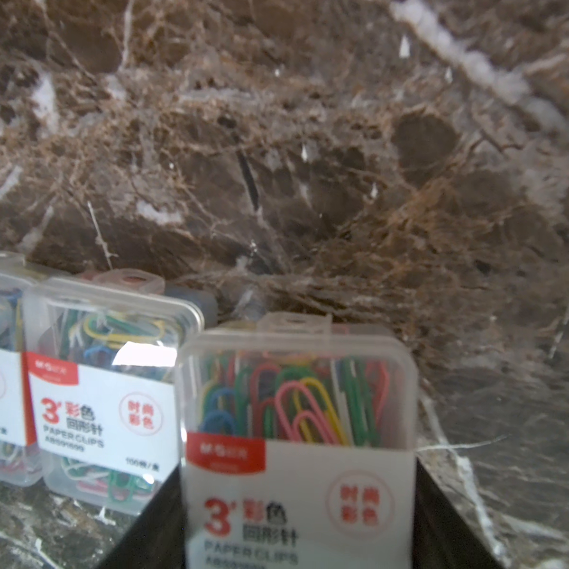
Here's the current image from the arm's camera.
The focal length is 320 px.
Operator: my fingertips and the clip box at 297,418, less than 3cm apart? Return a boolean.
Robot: false
